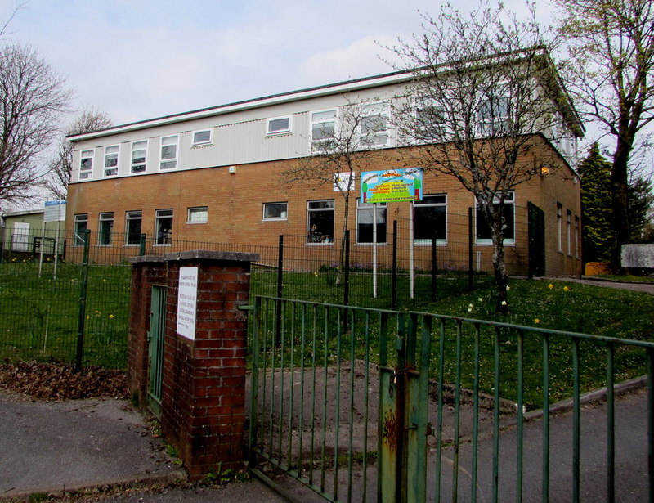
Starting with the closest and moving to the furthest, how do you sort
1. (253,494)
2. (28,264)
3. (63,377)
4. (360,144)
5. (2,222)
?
1. (253,494)
2. (63,377)
3. (28,264)
4. (360,144)
5. (2,222)

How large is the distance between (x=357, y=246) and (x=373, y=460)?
1319cm

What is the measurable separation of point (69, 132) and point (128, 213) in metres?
21.7

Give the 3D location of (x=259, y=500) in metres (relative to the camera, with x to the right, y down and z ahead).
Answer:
(-0.47, 1.73, 3.43)

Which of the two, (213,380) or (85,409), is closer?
(213,380)

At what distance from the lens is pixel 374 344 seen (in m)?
8.09

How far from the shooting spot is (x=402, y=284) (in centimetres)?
1164

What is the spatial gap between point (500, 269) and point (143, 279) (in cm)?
653

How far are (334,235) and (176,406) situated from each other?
14485mm

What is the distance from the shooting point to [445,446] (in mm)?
4336

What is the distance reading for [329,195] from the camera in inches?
735

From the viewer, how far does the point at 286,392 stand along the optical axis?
599cm

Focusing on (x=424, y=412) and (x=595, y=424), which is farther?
(x=595, y=424)

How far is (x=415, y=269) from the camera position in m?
13.0

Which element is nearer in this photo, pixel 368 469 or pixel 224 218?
pixel 368 469

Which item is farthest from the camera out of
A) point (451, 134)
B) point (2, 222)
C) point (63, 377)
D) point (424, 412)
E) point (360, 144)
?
point (2, 222)

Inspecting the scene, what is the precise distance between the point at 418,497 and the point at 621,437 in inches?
110

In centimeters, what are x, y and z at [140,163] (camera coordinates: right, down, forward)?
(-937, -439, 2470)

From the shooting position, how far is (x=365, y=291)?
10484mm

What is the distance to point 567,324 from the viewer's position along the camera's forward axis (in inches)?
320

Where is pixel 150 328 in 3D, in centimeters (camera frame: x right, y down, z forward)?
(-192, 83, 534)

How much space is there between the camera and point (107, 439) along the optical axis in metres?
4.45

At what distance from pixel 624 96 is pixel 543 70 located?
8.08ft
